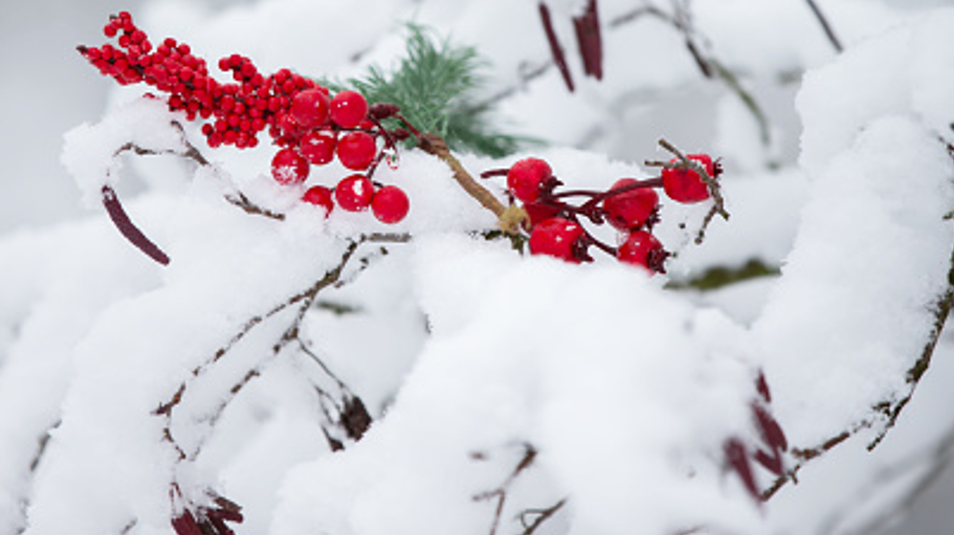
**Compute the depth of the berry stem at (472, 184) in camera coordinates.
[1] 1717mm
[2] 528mm
[3] 952mm
[4] 292mm**
[4] 292mm

**Identify the one closer to the camera: pixel (776, 360) or the brown branch at (277, 345).
[1] pixel (776, 360)
[2] the brown branch at (277, 345)**
[1] pixel (776, 360)

**Please tell me the depth of pixel (860, 203) as seen from the camera.
[1] 135mm
[2] 282mm**
[2] 282mm

**Depth estimate for the cluster of red berries at (265, 112), please.
[1] 294mm
[2] 591mm
[3] 146mm
[4] 73mm**
[1] 294mm

**Quick check: how far is the brown branch at (277, 345) from the cluster of red berries at (265, 112)?
[1] 79mm
[2] 37mm**
[1] 79mm

**Estimate depth: pixel (843, 189).
[1] 1098mm
[2] 561mm
[3] 147mm
[4] 287mm**
[4] 287mm

